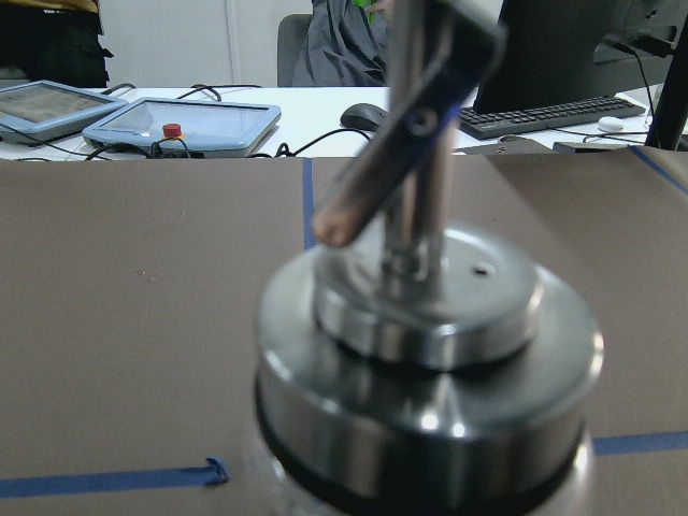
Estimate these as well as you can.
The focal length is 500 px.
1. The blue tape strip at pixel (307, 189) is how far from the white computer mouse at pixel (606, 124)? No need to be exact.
roughly 76 centimeters
